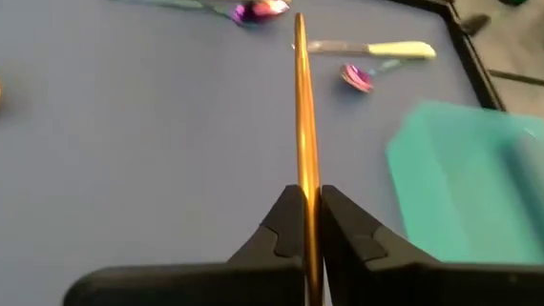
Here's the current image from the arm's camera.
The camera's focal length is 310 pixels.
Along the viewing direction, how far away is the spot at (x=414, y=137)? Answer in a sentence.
From where the picture was taken, the spot at (x=414, y=137) is about 28.8 centimetres away.
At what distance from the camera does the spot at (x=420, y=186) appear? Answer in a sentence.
The range from the camera to the spot at (x=420, y=186) is 27.8 centimetres.
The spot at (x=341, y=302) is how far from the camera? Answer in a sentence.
The depth of the spot at (x=341, y=302) is 7.6 centimetres.
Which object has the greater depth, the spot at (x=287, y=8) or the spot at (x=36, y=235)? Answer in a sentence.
Between the spot at (x=287, y=8) and the spot at (x=36, y=235), the greater distance from the camera belongs to the spot at (x=287, y=8).
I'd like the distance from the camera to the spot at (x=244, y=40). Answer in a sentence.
The spot at (x=244, y=40) appears at a camera distance of 35.8 centimetres.
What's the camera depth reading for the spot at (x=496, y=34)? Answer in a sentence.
The camera sees the spot at (x=496, y=34) at a depth of 230.8 centimetres.
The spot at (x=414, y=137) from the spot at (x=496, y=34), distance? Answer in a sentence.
The distance from the spot at (x=414, y=137) to the spot at (x=496, y=34) is 271.2 centimetres.
